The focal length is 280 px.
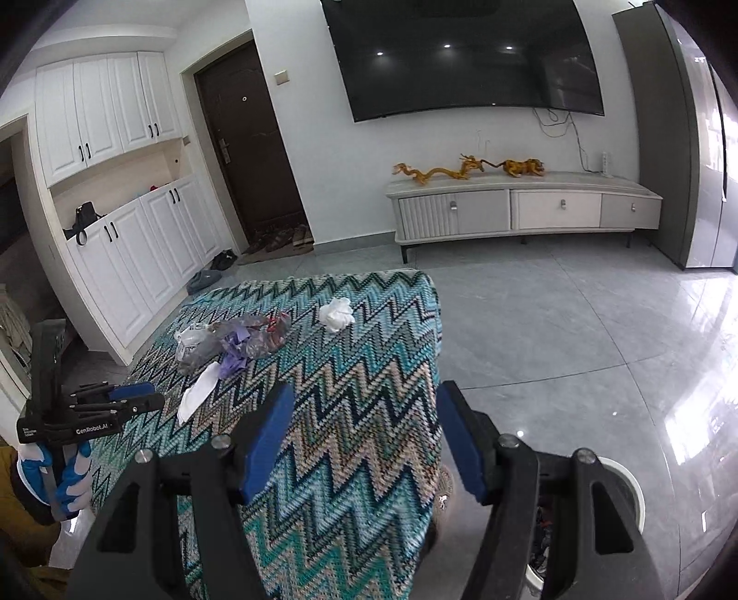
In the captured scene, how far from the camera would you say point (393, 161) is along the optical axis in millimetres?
1459

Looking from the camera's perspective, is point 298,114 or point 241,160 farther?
point 241,160

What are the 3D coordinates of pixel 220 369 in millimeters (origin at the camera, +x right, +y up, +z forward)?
(-215, -87, 375)

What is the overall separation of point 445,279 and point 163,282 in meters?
1.983

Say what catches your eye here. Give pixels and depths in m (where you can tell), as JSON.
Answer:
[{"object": "white bin", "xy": [618, 476]}, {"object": "white TV cabinet", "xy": [521, 208], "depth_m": 1.236}]

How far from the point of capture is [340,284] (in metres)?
0.523

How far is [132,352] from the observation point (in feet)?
4.745

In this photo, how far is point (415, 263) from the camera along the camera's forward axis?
151.8 cm

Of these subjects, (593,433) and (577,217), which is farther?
(577,217)

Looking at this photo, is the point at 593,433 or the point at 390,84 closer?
the point at 593,433

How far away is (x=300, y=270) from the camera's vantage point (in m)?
1.815

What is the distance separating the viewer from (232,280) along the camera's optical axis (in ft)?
6.581

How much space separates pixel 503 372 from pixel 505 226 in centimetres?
86.1

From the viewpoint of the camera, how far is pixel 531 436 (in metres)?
0.616

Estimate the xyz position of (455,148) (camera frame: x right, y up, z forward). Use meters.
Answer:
(0.503, 0.908, 1.348)

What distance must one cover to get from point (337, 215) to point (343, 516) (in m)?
1.738

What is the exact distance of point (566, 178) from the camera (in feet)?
3.796

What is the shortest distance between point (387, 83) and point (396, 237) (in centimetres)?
88.0
